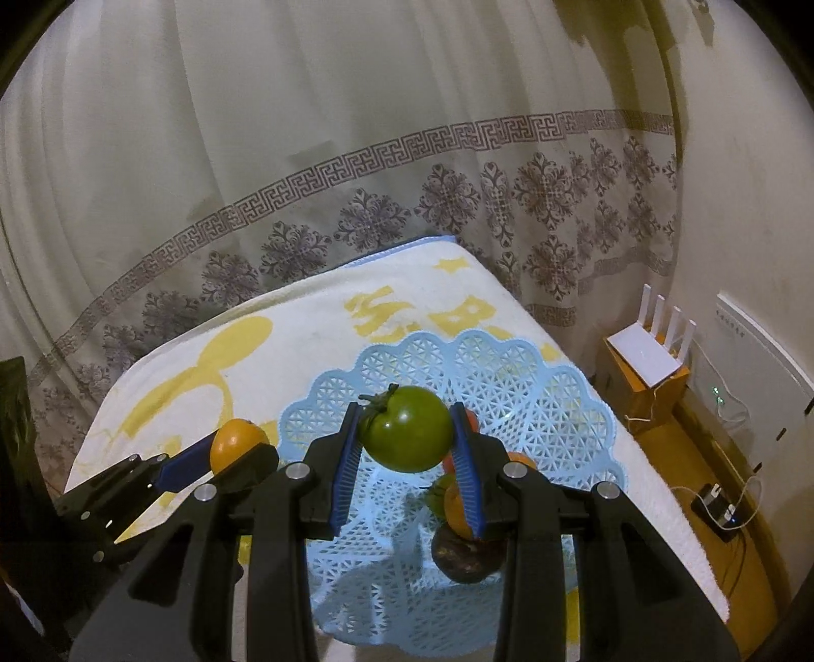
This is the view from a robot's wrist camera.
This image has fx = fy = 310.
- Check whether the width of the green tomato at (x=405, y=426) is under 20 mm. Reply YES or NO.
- NO
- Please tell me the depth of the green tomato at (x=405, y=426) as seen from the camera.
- approx. 100 mm
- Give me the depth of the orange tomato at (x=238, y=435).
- approx. 138 mm
